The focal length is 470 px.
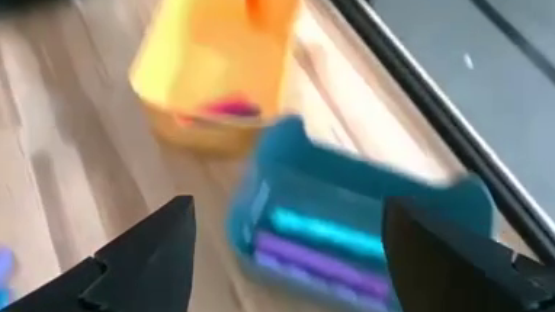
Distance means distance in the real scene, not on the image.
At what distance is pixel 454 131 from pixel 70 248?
404 millimetres

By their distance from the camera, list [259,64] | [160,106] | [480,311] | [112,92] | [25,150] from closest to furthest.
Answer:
[480,311]
[160,106]
[25,150]
[112,92]
[259,64]

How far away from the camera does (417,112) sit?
544mm

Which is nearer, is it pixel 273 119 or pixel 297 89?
pixel 273 119

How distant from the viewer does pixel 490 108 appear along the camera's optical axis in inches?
67.94

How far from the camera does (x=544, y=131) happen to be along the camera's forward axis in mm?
1701

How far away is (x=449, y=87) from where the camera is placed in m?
1.750

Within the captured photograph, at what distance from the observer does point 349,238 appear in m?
0.430

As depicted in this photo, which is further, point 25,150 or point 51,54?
point 51,54

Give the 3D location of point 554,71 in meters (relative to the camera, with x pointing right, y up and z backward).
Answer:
(1.069, 0.329, -1.867)

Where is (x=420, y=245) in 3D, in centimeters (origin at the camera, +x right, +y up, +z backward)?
(2.6, -1.6, -8.8)

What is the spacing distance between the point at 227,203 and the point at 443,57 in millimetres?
1602

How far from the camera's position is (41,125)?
0.467 m

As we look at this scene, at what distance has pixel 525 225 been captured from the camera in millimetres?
474

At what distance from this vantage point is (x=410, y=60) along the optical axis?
0.569 metres

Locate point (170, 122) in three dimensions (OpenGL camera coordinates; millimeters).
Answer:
(-100, 31, -433)

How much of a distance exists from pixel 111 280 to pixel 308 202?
0.397 metres

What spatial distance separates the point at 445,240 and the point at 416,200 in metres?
0.385

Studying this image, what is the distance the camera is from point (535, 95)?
5.871 feet

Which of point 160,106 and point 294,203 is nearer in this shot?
point 160,106

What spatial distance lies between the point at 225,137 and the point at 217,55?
0.143 meters

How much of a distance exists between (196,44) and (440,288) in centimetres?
50.5

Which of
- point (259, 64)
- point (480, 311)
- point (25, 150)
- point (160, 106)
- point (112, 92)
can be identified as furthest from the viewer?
point (259, 64)
